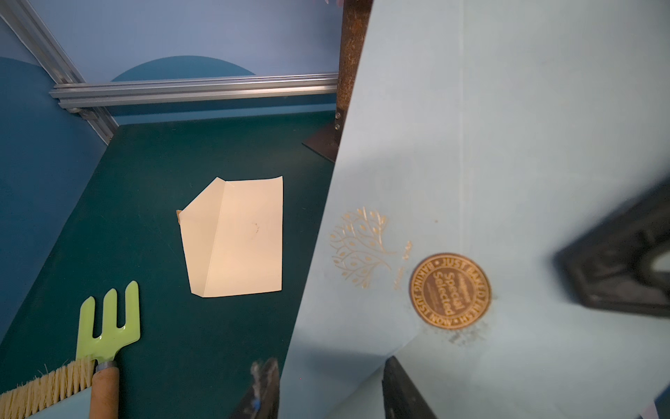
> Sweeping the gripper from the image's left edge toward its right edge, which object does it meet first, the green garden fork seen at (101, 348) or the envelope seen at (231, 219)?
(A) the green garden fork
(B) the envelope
(A)
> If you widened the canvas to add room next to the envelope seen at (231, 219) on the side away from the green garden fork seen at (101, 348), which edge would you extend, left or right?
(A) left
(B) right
(B)
